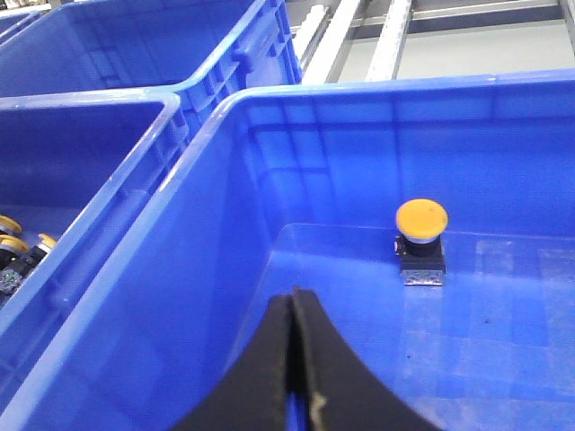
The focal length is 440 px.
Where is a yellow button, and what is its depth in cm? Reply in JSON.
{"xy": [420, 219], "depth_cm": 33.0}
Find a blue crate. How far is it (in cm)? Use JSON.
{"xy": [200, 49], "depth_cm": 66.8}
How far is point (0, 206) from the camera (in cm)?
58.9
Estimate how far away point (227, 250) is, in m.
0.364
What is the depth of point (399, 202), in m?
0.396
